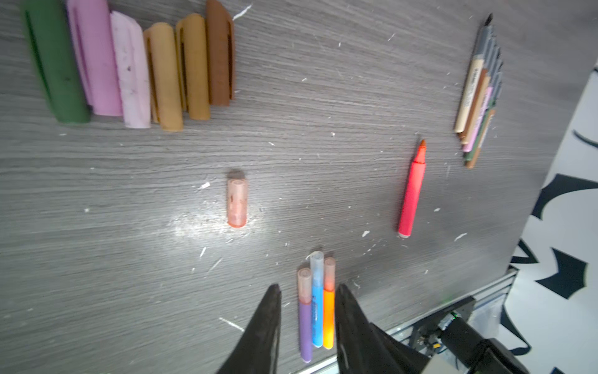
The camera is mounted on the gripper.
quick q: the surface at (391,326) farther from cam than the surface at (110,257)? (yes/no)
Yes.

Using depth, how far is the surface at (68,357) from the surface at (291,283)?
About 18.2 cm.

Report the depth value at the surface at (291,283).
About 23.4 cm.

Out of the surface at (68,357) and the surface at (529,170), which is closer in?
The surface at (68,357).

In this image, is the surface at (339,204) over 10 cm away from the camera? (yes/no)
Yes.

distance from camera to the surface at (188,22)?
About 12.4 cm.

